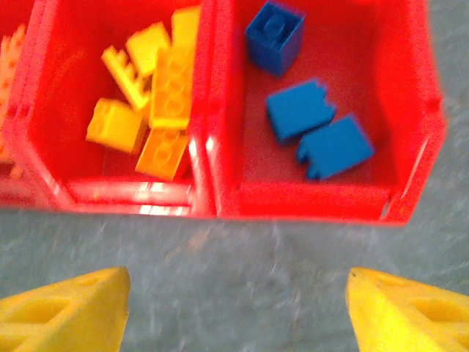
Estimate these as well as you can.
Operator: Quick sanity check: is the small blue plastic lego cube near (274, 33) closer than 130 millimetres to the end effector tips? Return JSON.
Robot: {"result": false}
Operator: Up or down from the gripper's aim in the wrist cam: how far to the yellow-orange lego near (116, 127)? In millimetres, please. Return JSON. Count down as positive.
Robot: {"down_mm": -7}
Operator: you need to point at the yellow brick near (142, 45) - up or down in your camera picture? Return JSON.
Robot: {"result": "up"}
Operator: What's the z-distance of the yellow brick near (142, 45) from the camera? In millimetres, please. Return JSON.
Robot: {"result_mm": 229}
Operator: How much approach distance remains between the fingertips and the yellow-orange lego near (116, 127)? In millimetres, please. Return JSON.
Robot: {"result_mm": 149}
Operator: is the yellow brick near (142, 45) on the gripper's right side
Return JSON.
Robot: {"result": false}
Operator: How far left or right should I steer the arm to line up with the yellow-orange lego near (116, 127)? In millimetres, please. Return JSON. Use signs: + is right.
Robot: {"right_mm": -96}
